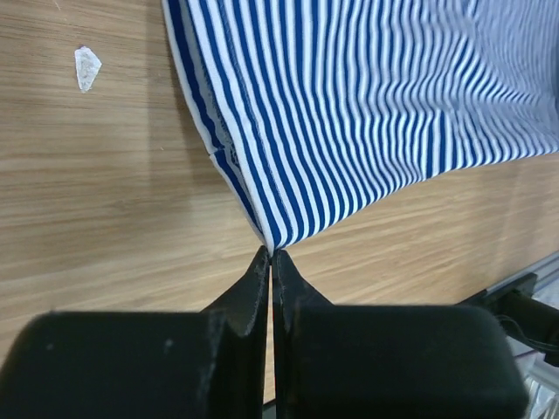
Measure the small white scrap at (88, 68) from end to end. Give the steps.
True span ~ 1.5 cm
Opposite edges: (86, 46), (91, 88)
Apparent span = sqrt((91 - 86)**2 + (88 - 46)**2) = 42 px
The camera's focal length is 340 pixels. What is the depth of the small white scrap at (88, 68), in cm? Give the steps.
Distance from the camera = focal length * true span / apparent span = 340 * 1.5 / 42 = 12.1 cm
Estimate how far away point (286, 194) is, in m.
0.177
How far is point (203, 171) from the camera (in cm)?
17.2
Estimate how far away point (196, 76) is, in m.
0.154
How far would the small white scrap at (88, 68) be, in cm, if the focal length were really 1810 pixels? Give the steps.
Distance from the camera = focal length * true span / apparent span = 1810 * 1.5 / 42 = 64.6 cm
